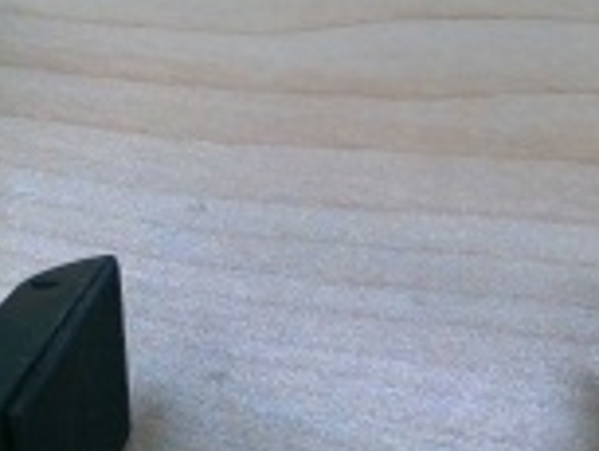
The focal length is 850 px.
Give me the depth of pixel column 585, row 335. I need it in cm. approx. 11.2 cm
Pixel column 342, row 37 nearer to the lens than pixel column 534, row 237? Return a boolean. false
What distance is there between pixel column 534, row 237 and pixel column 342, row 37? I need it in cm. approx. 4.7 cm
